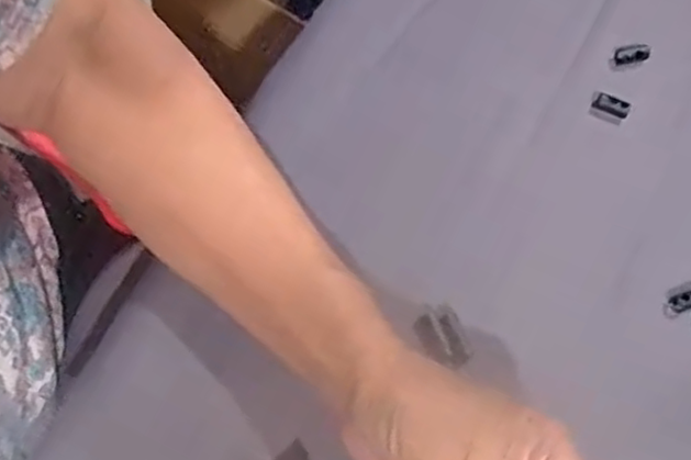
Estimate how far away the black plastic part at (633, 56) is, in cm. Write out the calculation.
Edges: (611, 58), (651, 51)
True span ≈ 2.3 cm
Apparent span = √((651 - 611)² + (58 - 51)²) = 41 px
Focal length ≈ 720 px
Distance = focal length · true span / apparent span = 720 · 2.3 / 41 = 40.4 cm
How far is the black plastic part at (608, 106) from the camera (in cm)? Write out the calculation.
Edges: (592, 99), (629, 113)
True span ≈ 2.2 cm
Apparent span = √((629 - 592)² + (113 - 99)²) = 40 px
Distance = focal length · true span / apparent span = 720 · 2.2 / 40 = 39.6 cm
